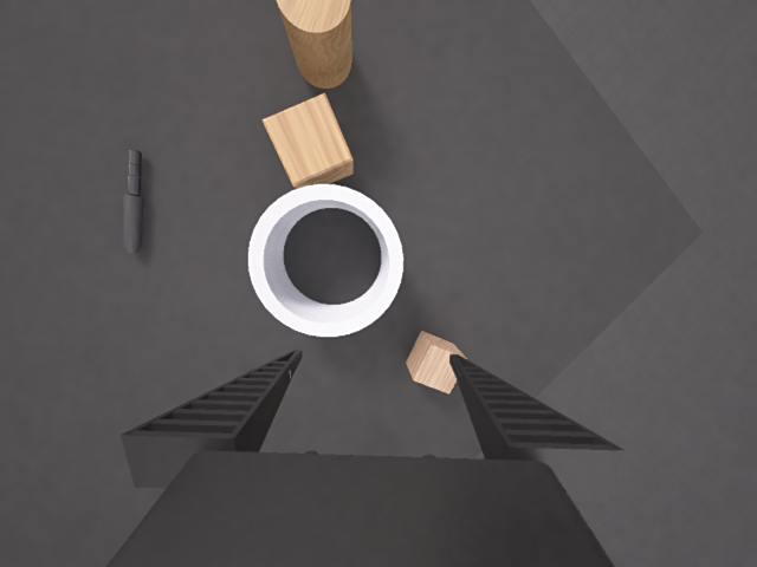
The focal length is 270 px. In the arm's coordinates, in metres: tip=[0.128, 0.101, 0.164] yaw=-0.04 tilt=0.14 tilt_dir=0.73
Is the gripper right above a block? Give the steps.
Block: pixel (433, 362)
Where the gripper would land: (368, 317)
Error right in the image ~ 0.047 m
Error up in the image ~ -0.024 m
Image right, in the arm's axes = (cos(yaw), sin(yaw)) = (cos(-0.04), sin(-0.04)) = (0.999, -0.040)
Image up, in the arm's axes = (-sin(yaw), cos(yaw)) = (0.040, 0.999)
Move = error right * image right + error up * image up = 0.047 * (0.999, -0.040) + (-0.024) * (0.040, 0.999) = (0.046, -0.026) m
Goal = tip + move = (0.128, 0.101) + (0.046, -0.026) = (0.174, 0.075) m
Length of the move = sqrt(0.046**2 + (-0.026)**2) = 0.053 m
Lined up (within 0.02 m)? 0.053 >= 0.02, so no
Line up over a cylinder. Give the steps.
Cylinder: pixel (319, 38)
Where the gripper would land: (368, 317)
Error right in the image ~ -0.032 m
Error up in the image ~ 0.168 m
Image right, in the arm's axes = (cos(yaw), sin(yaw)) = (cos(-0.04), sin(-0.04)) = (0.999, -0.040)
Image up, in the arm's axes = (-sin(yaw), cos(yaw)) = (0.040, 0.999)
Move = error right * image right + error up * image up = -0.032 * (0.999, -0.040) + 0.168 * (0.040, 0.999) = (-0.025, 0.169) m
Goal = tip + move = (0.128, 0.101) + (-0.025, 0.169) = (0.103, 0.270) m
Length of the move = sqrt((-0.025)**2 + 0.169**2) = 0.171 m
Lined up before the move (within 0.02 m)? 0.171 >= 0.02, so no
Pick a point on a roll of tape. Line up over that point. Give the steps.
Roll of tape: pixel (283, 288)
Where the gripper would land: (368, 317)
Error right in the image ~ -0.060 m
Error up in the image ~ 0.029 m
Image right, in the arm's axes = (cos(yaw), sin(yaw)) = (cos(-0.04), sin(-0.04)) = (0.999, -0.040)
Image up, in the arm's axes = (-sin(yaw), cos(yaw)) = (0.040, 0.999)
Move = error right * image right + error up * image up = -0.060 * (0.999, -0.040) + 0.029 * (0.040, 0.999) = (-0.059, 0.031) m
Goal = tip + move = (0.128, 0.101) + (-0.059, 0.031) = (0.069, 0.132) m
Length of the move = sqrt((-0.059)**2 + 0.031**2) = 0.067 m
Lined up before the move (within 0.02 m)? 0.067 >= 0.02, so no
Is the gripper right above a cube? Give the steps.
Cube: pixel (310, 143)
Where the gripper would land: (368, 317)
Error right in the image ~ -0.039 m
Error up in the image ~ 0.120 m
Image right, in the arm's axes = (cos(yaw), sin(yaw)) = (cos(-0.04), sin(-0.04)) = (0.999, -0.040)
Image up, in the arm's axes = (-sin(yaw), cos(yaw)) = (0.040, 0.999)
Move = error right * image right + error up * image up = -0.039 * (0.999, -0.040) + 0.120 * (0.040, 0.999) = (-0.034, 0.121) m
Goal = tip + move = (0.128, 0.101) + (-0.034, 0.121) = (0.094, 0.222) m
Length of the move = sqrt((-0.034)**2 + 0.121**2) = 0.126 m
Lined up (within 0.02 m)? 0.126 >= 0.02, so no
